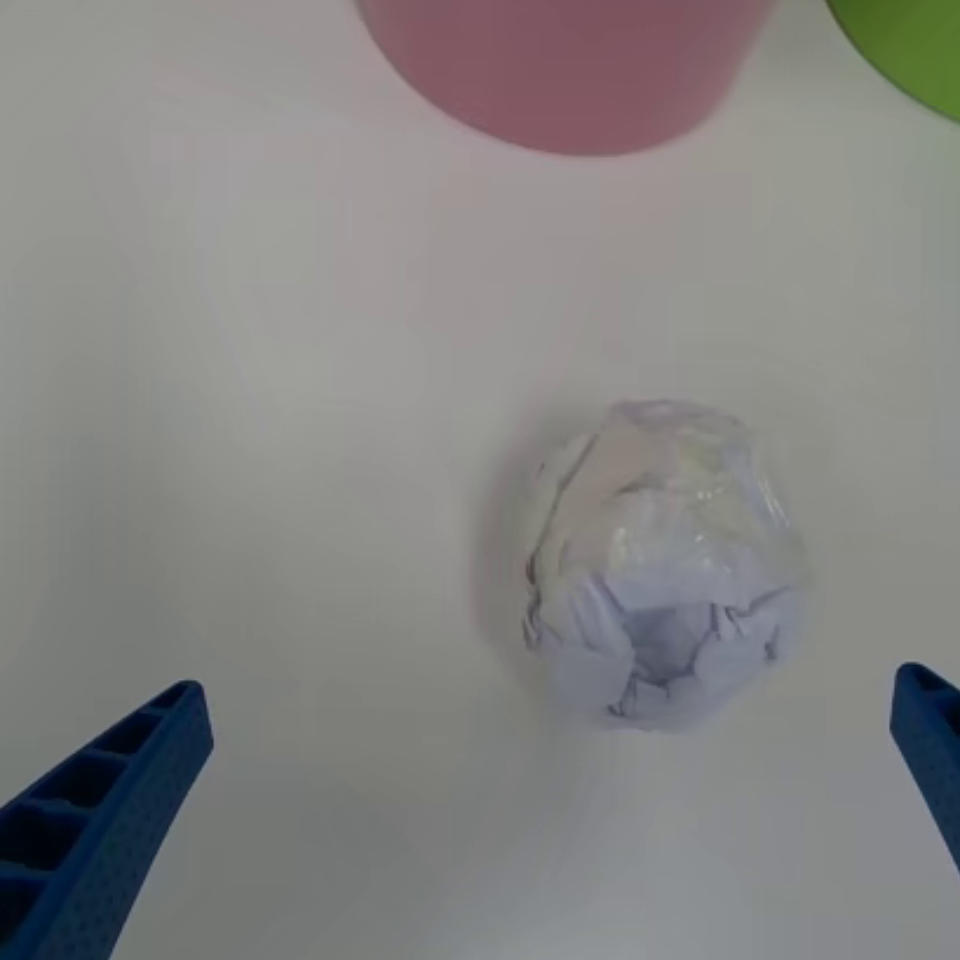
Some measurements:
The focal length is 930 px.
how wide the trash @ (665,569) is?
6.6 centimetres
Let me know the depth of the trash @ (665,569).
20.0 centimetres
